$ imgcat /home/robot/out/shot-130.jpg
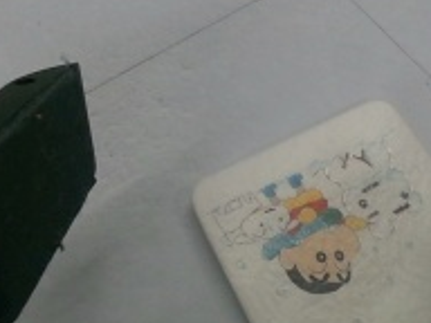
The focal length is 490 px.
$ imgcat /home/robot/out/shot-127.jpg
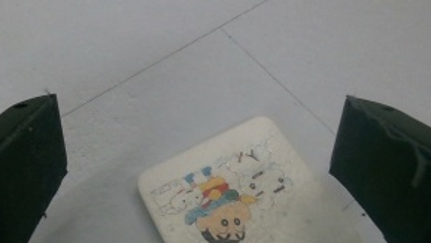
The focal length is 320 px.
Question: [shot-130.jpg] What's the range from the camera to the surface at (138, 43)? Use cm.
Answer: approx. 14.1 cm

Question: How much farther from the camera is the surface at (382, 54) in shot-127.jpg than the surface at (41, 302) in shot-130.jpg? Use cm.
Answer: 4.6 cm

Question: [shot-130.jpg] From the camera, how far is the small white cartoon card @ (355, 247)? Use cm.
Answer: approx. 11.0 cm

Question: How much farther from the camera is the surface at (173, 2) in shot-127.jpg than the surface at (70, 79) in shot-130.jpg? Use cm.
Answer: 8.3 cm

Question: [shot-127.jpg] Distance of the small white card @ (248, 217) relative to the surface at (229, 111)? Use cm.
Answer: approx. 4.5 cm

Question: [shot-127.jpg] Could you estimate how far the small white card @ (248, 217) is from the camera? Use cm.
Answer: approx. 11.0 cm

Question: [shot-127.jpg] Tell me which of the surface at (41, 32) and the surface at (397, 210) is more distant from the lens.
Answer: the surface at (41, 32)

